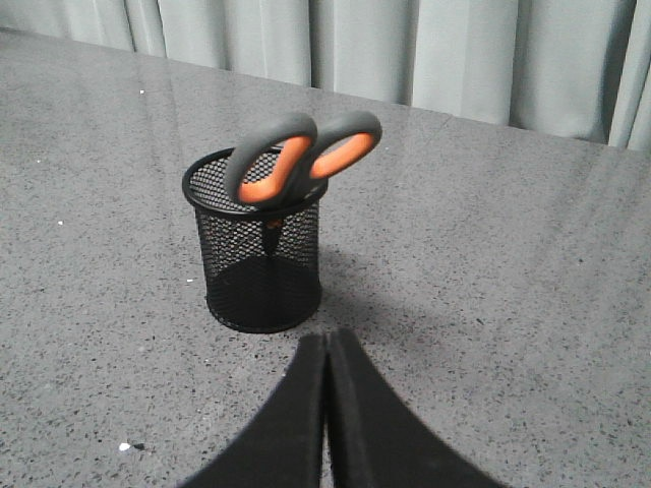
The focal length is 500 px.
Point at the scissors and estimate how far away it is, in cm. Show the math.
Pixel: (303, 165)
Edge pixels: (231, 198), (354, 111)
Apparent span = √((354 - 231)² + (198 - 111)²) = 151 px
Physical span ≈ 7.5 cm
Distance from the camera = focal length · physical span / apparent span = 500 · 7.5 / 151 = 24.8 cm
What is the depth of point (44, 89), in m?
0.705
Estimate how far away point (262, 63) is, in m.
0.775
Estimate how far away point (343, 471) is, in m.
0.080
